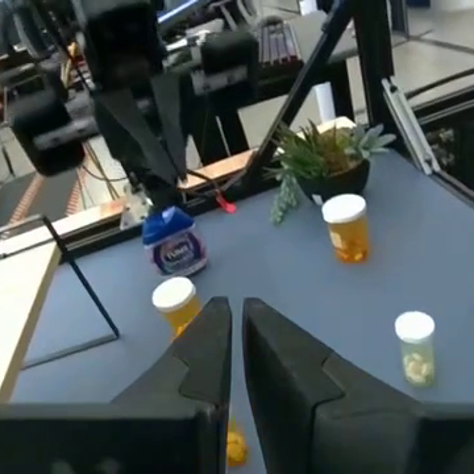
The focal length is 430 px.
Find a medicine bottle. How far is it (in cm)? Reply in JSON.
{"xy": [414, 323], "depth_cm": 31.4}
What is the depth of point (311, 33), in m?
1.08
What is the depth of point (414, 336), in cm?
30.7
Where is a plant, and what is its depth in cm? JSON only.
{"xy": [320, 156], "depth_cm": 53.6}
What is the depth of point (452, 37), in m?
3.03
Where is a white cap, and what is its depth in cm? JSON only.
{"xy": [174, 291], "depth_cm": 44.1}
